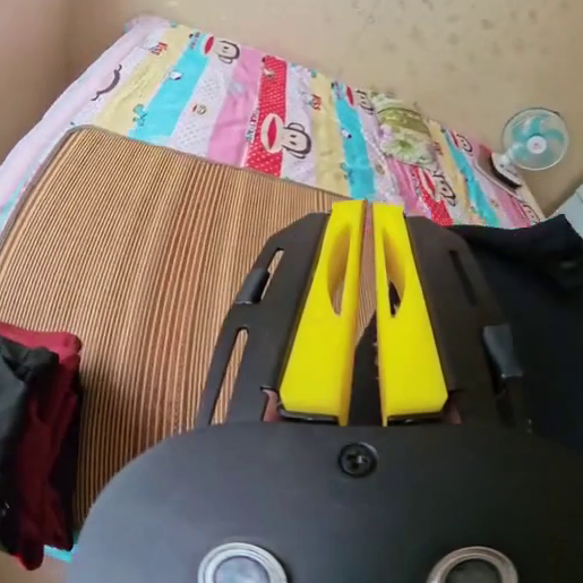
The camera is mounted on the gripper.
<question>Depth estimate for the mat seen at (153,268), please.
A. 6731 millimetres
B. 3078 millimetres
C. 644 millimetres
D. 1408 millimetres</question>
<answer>C</answer>
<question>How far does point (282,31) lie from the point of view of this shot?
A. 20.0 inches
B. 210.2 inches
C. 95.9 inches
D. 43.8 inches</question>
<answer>D</answer>
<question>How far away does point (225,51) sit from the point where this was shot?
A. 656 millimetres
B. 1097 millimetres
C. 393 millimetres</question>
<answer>B</answer>
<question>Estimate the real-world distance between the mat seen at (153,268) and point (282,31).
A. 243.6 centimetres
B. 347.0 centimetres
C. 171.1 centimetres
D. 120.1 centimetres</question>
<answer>D</answer>
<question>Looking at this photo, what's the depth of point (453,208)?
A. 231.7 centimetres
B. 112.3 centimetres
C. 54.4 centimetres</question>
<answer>B</answer>
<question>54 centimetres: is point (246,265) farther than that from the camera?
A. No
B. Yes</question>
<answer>B</answer>
